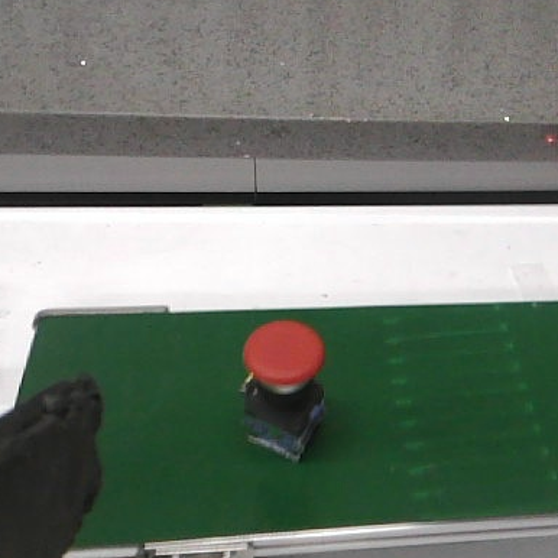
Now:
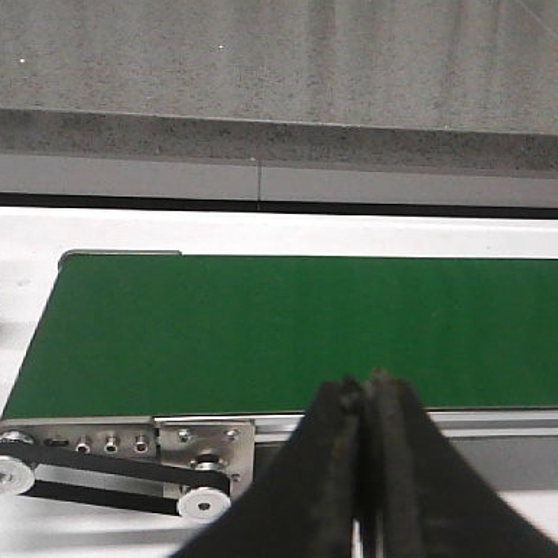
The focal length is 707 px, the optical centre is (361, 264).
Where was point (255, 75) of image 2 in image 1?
[247, 44]
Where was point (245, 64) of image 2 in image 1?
[236, 26]
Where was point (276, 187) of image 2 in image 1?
[275, 180]
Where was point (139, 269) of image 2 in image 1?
[120, 334]
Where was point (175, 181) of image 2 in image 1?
[163, 177]
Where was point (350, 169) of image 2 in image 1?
[356, 161]
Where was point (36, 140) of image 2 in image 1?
[4, 142]
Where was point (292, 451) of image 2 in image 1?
on the gripper
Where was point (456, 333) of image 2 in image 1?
[470, 415]
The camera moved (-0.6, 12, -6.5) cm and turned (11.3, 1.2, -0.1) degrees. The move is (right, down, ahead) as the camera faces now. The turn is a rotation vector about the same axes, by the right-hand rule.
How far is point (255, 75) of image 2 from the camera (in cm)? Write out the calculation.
In image 1: (247, 44)
Lens distortion: small
Without the rotation = (247, 44) rotated by (-11.3, -1.2, 0.1) degrees = (237, 189)
Parallax in y = 189 − 75 = 114 px
Pixels from centre = 189 − 264 = -75 px
Depth = (focal length × move down − pixels from centre × move ahead) ÷ parallax = (707 × 12 − (-75) × (-6.5)) ÷ 114 = (8484 − 487.5) ÷ 114 = 7996.5 ÷ 114 = 70.1 cm
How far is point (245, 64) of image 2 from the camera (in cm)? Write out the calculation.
In image 1: (236, 26)
Lens distortion: small
Without the rotation = (236, 26) rotated by (-11.3, -1.2, 0.1) degrees = (227, 173)
Parallax in y = 173 − 64 = 109 px
Pixels from centre = 173 − 264 = -91 px
Depth = (focal length × move down − pixels from centre × move ahead) ÷ parallax = (707 × 12 − (-91) × (-6.5)) ÷ 109 = (8484 − 591.5) ÷ 109 = 7892.5 ÷ 109 = 72.4 cm
